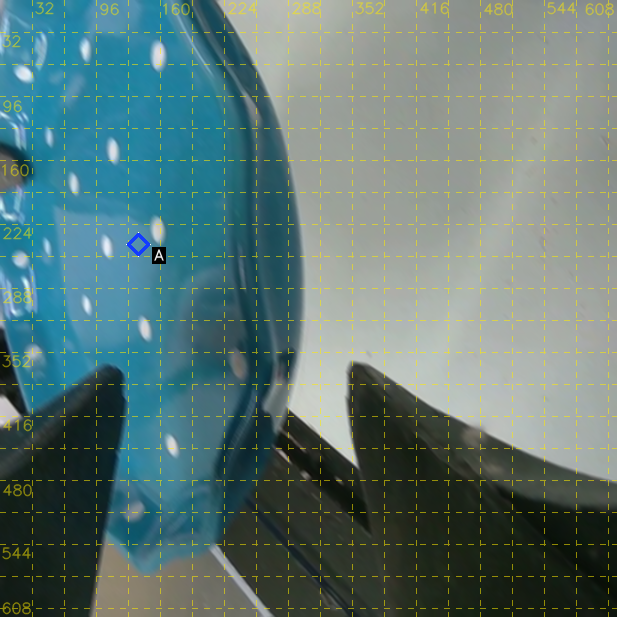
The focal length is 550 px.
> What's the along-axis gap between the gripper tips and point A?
About 43 mm
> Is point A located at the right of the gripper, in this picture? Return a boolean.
False
